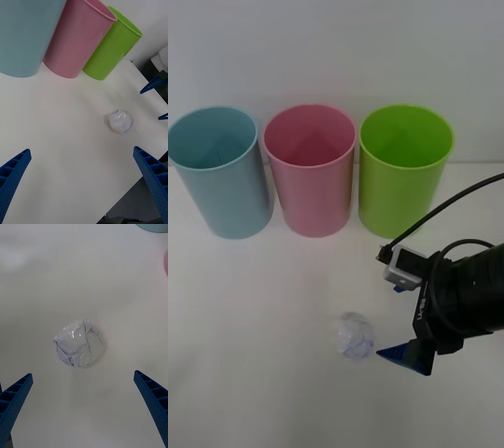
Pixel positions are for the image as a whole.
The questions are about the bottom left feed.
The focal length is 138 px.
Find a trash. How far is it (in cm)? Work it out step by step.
Position in the image: (78, 344)
Endpoints: (58, 355), (99, 334)
Size in the image = √((99 − 58)² + (355 − 334)²) = 46 px
Real size ≈ 7.1 cm
Distance from the camera = focal length × real size ÷ size in the image = 138 × 7.1 ÷ 46 = 21.3 cm
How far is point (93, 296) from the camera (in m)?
0.29
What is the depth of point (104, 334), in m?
0.27
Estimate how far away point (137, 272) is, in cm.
29.0
